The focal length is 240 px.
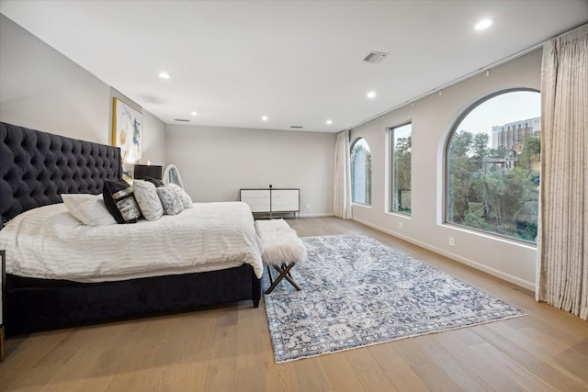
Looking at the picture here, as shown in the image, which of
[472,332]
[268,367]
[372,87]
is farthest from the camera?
[372,87]

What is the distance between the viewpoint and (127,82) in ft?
10.6

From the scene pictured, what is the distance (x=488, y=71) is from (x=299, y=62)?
2223 millimetres

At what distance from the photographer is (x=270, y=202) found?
6.34 meters

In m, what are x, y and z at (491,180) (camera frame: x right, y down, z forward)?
(2.50, -0.20, 3.05)

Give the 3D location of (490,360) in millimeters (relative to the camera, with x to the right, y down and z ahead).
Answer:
(1224, 1026, 1505)

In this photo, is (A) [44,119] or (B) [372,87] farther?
(B) [372,87]

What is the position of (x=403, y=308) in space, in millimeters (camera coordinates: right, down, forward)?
(946, 974, 2078)

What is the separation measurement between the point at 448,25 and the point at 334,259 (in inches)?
107

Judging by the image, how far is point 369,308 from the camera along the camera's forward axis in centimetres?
209

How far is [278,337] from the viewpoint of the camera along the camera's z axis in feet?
5.60

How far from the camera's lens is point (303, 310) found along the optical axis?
205cm

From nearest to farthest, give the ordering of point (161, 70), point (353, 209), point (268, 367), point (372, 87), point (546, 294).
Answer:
point (268, 367), point (546, 294), point (161, 70), point (372, 87), point (353, 209)

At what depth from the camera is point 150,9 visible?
6.04 ft

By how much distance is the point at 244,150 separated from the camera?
6340 millimetres

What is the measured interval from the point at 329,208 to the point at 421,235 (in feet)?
10.6

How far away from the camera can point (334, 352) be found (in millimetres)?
1566

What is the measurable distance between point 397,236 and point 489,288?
2.07 meters

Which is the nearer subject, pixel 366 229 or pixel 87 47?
pixel 87 47

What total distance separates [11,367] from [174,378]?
1.00 metres

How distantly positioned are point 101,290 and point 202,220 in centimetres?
88

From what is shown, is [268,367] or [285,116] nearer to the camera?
[268,367]

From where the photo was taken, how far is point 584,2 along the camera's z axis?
1.77 meters
